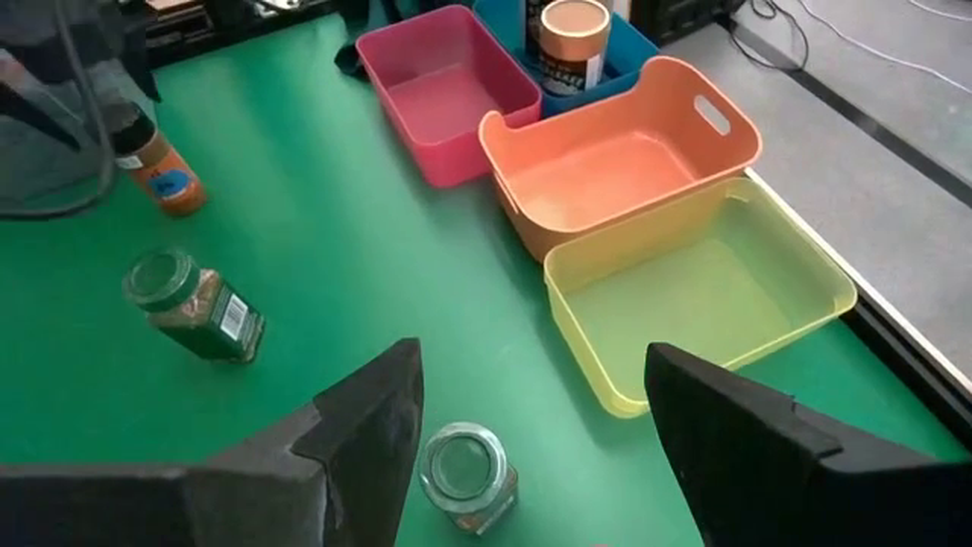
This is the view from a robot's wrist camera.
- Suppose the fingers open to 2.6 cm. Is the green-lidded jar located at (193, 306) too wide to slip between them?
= yep
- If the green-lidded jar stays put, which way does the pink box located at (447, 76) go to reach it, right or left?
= left
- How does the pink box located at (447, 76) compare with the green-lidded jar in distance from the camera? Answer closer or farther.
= farther
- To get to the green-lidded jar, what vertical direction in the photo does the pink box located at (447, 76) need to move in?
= down
